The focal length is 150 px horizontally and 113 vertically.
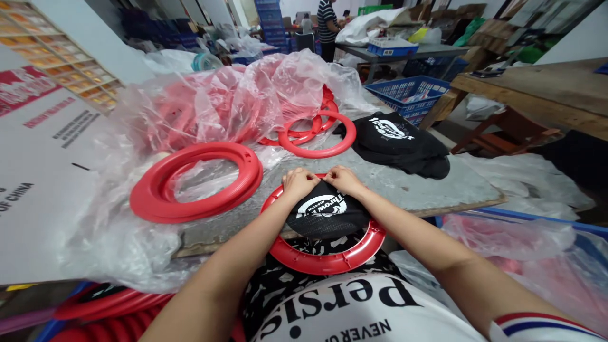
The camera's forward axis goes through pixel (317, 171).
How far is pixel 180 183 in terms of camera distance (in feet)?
1.445

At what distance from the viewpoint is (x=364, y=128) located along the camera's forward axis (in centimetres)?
52.5

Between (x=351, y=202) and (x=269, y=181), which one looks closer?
(x=351, y=202)

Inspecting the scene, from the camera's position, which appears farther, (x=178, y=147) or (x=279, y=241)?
(x=178, y=147)

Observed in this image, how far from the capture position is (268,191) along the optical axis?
1.433ft

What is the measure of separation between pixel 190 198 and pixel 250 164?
0.219 metres

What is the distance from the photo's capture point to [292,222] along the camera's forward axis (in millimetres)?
368

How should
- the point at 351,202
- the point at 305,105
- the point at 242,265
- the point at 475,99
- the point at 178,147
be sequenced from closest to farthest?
1. the point at 242,265
2. the point at 351,202
3. the point at 178,147
4. the point at 305,105
5. the point at 475,99

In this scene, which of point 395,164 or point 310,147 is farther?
point 310,147

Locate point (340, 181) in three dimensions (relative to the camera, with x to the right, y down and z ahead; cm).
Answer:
(5.4, 3.3, 35.7)

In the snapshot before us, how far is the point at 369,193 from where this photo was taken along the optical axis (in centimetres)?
32.3

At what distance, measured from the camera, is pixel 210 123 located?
0.470 meters

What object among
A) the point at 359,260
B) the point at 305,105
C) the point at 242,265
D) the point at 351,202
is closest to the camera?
the point at 242,265

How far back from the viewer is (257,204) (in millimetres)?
411

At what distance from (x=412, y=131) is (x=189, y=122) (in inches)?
29.61

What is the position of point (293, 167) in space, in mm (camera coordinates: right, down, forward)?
(-81, -14, 497)

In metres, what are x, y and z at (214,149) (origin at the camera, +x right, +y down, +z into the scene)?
(-0.312, -0.084, 0.452)

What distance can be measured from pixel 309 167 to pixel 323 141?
0.540 ft

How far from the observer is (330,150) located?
0.517 m

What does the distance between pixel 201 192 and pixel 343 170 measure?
1.352 ft

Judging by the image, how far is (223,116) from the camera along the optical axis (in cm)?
50.4

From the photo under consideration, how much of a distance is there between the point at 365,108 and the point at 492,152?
1.118 meters

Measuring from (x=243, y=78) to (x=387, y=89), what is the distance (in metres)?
1.631
